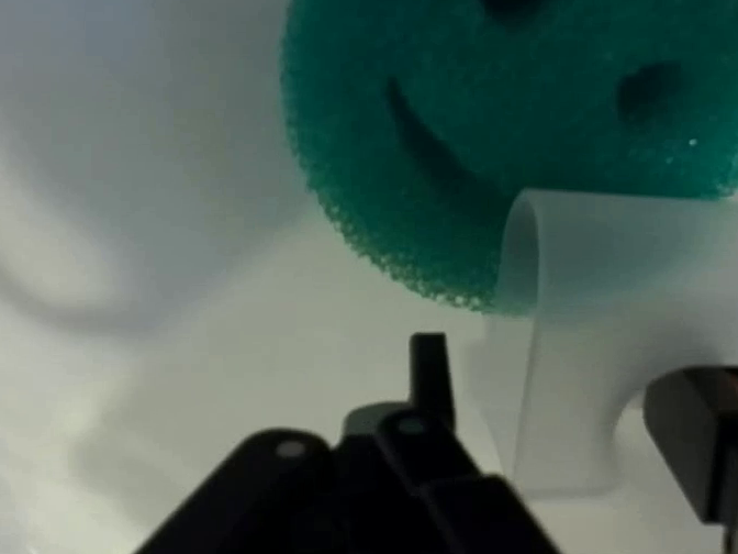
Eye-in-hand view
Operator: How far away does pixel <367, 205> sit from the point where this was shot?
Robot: It's about 15.5 centimeters away.
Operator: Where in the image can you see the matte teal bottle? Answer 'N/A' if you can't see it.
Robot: N/A
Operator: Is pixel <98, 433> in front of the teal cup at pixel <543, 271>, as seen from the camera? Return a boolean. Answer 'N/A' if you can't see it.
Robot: N/A
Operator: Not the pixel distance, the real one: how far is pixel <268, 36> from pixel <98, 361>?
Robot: I'd say 9.5 centimeters.
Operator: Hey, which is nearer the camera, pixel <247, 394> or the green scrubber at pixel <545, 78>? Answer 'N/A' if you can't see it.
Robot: Looks like the green scrubber at pixel <545, 78>.
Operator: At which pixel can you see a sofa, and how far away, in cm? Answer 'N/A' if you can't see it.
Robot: N/A
